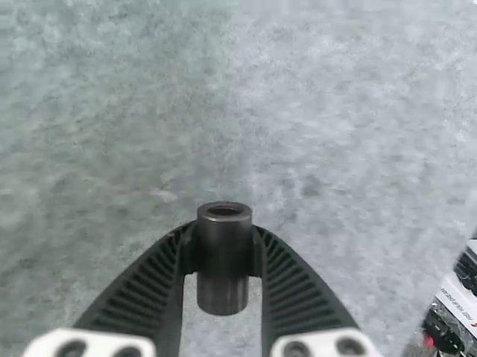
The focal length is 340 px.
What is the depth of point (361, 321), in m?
0.185
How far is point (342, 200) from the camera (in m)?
0.190
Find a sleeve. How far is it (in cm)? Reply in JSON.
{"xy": [222, 252], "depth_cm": 11.4}
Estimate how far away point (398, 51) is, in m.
0.220
